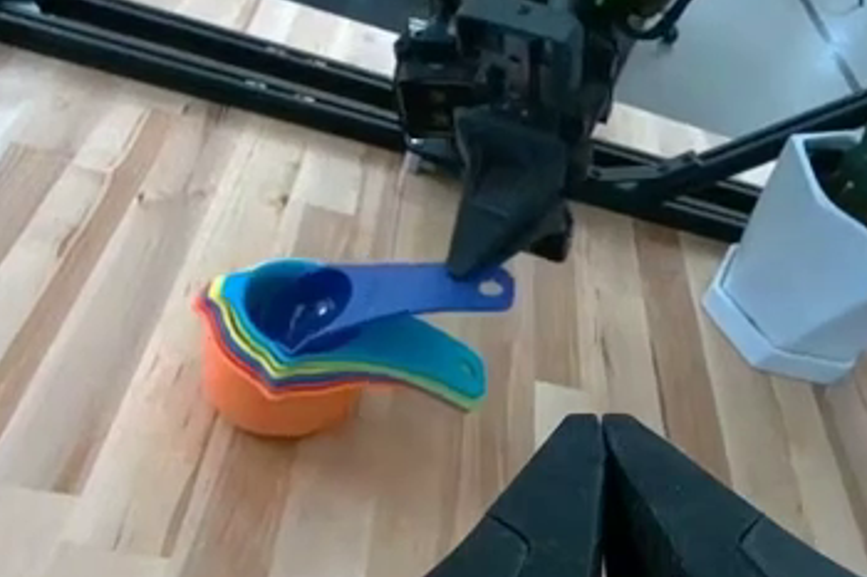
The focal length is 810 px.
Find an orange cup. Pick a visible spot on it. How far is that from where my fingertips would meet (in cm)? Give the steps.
Where the fingertips would meet: pixel (607, 454), depth: about 11.0 cm
Orange cup: pixel (276, 414), depth: about 40.4 cm
Ahead = object depth - fingertip depth = 40.4 - 11.0 = 29.4 cm
Right of the fingertips: about -13.9 cm
Down from the fingertips: about 3.2 cm
Distance = sqrt(ahead^2 + right^2 + down^2) = sqrt(29.4^2 + (-13.9)^2 + 3.2^2) = 32.7 cm
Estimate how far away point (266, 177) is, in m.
0.56
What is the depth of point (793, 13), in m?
3.79
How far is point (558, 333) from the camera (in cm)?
55.2
